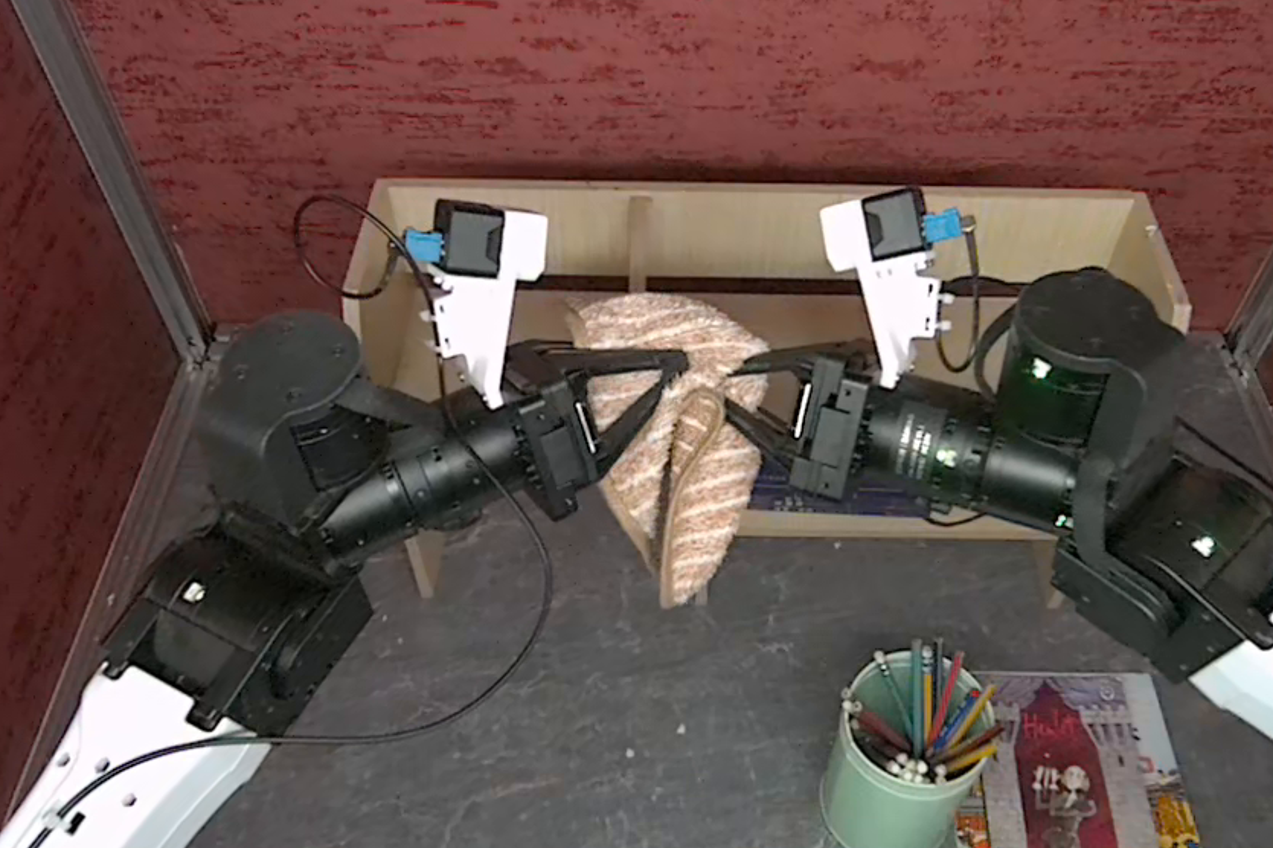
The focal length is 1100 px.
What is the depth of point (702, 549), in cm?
57.0
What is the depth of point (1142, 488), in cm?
50.1
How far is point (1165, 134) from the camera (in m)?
1.072
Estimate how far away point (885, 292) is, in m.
0.528
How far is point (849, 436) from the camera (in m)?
0.505
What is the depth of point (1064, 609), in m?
1.006
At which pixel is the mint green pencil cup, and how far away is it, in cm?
(912, 731), 82.9 cm
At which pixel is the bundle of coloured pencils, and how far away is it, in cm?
(929, 731), 82.5 cm
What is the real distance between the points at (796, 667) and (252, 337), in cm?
64.4
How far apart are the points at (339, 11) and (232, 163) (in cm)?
22.3
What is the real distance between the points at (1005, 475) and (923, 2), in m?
0.608
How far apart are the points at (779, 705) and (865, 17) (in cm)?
60.8
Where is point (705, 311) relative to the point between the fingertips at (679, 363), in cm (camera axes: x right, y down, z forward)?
1.3, -2.6, -0.7
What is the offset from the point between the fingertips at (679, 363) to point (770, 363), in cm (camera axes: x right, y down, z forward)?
4.6, 0.1, -2.1
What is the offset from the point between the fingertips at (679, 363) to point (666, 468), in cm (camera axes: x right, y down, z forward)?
-0.6, 5.4, -1.2
